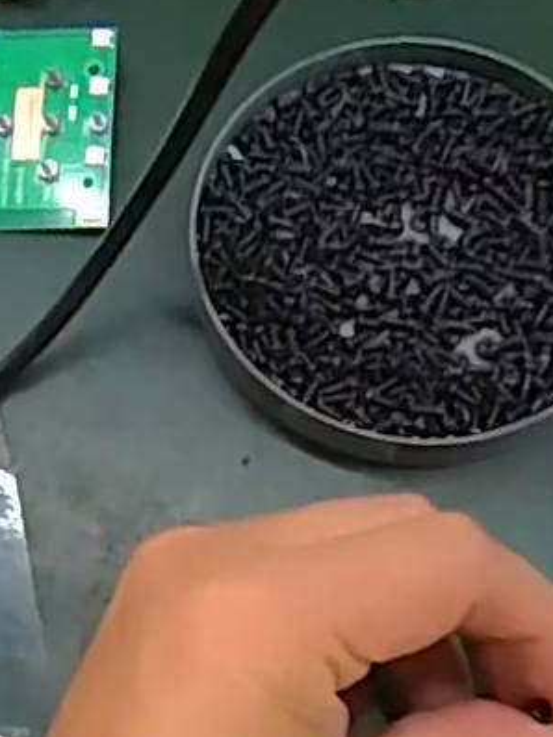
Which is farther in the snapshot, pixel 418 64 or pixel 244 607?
pixel 418 64

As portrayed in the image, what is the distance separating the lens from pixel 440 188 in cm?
32.3

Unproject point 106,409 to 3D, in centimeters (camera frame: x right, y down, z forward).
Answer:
(-4.4, 1.1, 30.9)

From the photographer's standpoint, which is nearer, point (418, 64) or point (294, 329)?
point (294, 329)

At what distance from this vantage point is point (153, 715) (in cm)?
21.1

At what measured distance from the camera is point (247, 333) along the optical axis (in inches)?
11.83

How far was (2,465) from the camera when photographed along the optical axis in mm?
302

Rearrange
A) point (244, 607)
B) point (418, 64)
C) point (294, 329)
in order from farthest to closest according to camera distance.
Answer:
point (418, 64) → point (294, 329) → point (244, 607)

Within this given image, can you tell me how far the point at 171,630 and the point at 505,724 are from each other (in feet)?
0.256

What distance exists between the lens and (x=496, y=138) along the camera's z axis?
32.8 cm

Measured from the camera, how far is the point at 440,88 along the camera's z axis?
1.094ft

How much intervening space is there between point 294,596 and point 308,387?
93 millimetres

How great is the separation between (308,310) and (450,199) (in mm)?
51

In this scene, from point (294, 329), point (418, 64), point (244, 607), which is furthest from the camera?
point (418, 64)

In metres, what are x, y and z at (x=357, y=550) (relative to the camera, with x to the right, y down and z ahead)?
(0.014, 0.033, 0.218)

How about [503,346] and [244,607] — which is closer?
[244,607]

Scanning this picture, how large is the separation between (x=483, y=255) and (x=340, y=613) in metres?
0.134

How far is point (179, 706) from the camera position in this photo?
8.23 inches

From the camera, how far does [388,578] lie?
21.5 cm

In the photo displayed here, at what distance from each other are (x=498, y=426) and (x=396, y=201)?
67 millimetres

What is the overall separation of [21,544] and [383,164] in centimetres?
13.9

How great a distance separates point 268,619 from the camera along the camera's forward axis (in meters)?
0.209

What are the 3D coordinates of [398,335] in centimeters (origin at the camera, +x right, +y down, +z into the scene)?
(3.1, -0.8, 30.8)
